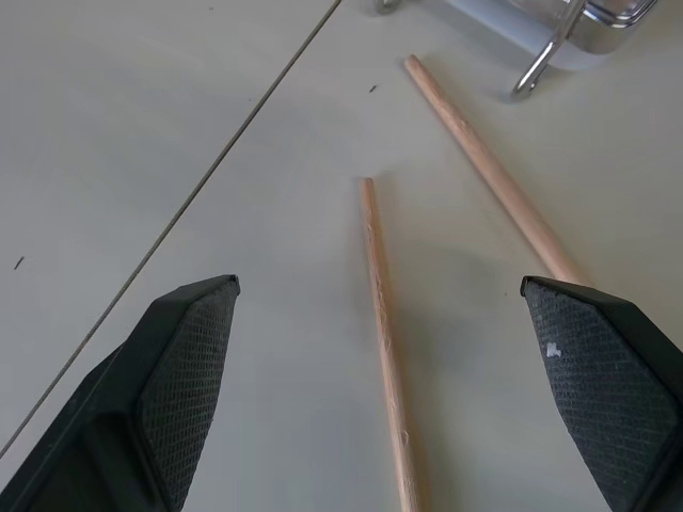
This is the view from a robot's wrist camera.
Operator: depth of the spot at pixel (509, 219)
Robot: 124 millimetres
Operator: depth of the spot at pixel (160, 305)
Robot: 74 millimetres
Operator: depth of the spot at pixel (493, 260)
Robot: 118 millimetres
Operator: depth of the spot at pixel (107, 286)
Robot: 131 millimetres
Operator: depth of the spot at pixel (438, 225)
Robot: 123 millimetres
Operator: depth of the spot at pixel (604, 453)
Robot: 71 millimetres
